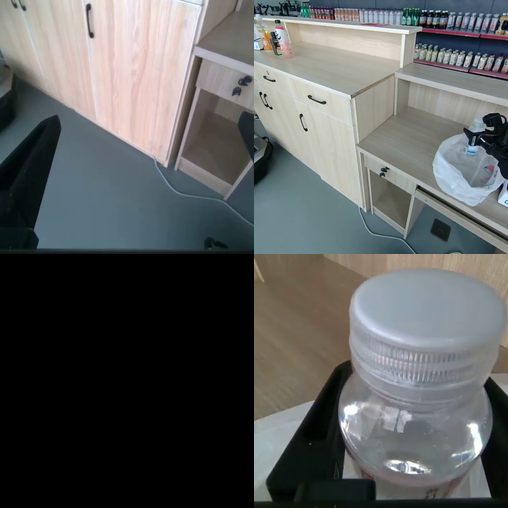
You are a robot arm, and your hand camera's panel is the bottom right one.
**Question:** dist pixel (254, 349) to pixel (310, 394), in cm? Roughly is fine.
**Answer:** 11

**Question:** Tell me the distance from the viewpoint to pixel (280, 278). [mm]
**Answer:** 394

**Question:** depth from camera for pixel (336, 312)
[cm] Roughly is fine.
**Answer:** 33

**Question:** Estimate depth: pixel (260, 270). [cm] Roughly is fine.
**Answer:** 38

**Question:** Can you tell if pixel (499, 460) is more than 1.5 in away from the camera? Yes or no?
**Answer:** yes

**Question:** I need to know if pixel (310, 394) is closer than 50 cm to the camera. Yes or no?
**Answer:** yes

